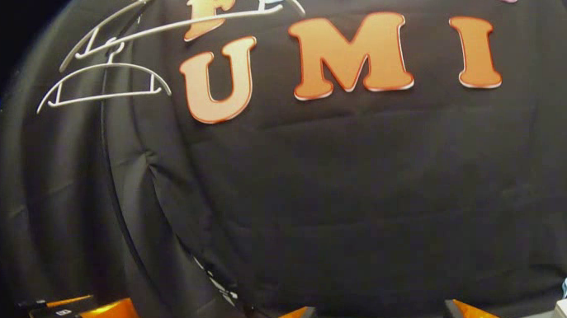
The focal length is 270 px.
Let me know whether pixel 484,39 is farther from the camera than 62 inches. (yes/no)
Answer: No
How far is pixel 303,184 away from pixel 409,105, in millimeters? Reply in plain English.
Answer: The Euclidean distance from pixel 303,184 to pixel 409,105 measures 467 millimeters.
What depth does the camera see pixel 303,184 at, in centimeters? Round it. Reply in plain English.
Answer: The range from the camera to pixel 303,184 is 90 centimeters.
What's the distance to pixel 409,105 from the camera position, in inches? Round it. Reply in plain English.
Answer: The camera sees pixel 409,105 at a depth of 31 inches.
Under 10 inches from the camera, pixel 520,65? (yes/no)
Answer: No
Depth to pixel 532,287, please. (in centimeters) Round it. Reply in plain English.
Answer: The camera sees pixel 532,287 at a depth of 63 centimeters.
